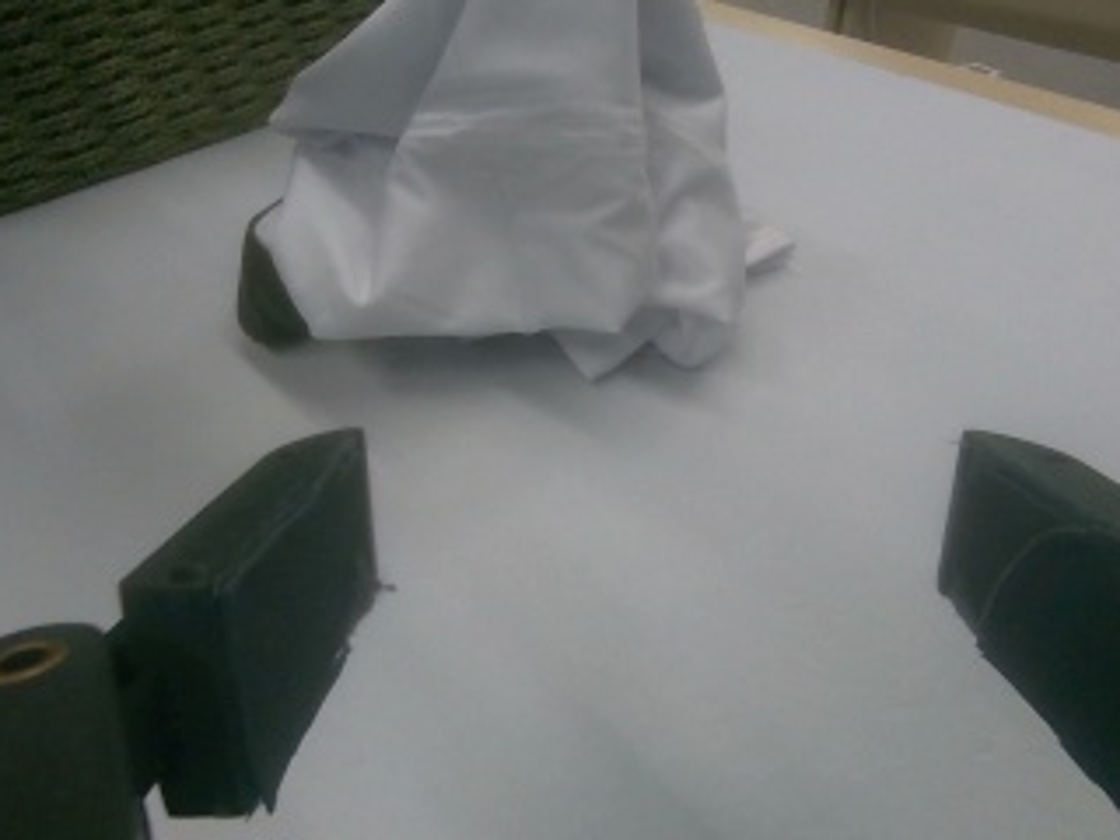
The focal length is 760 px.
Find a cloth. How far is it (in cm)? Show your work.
Location: (519, 180)
Edge pixels: (285, 189), (733, 189)
Size in the image = 733 - 285 = 448 px
Actual size: about 13.8 cm
Depth = focal length * actual size / size in the image = 760 * 13.8 / 448 = 23.4 cm
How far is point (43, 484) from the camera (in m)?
0.219
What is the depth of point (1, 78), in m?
0.306
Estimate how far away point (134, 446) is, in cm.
23.0
